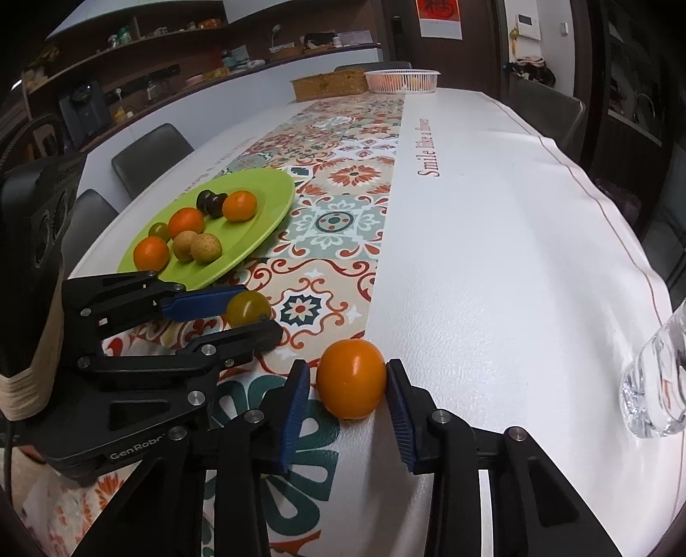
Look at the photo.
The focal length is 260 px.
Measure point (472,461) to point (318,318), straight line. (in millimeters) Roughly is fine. 120 millimeters
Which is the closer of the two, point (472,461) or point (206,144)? point (472,461)
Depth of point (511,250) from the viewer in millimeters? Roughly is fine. 171 millimeters
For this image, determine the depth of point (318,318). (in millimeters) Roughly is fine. 158 millimeters
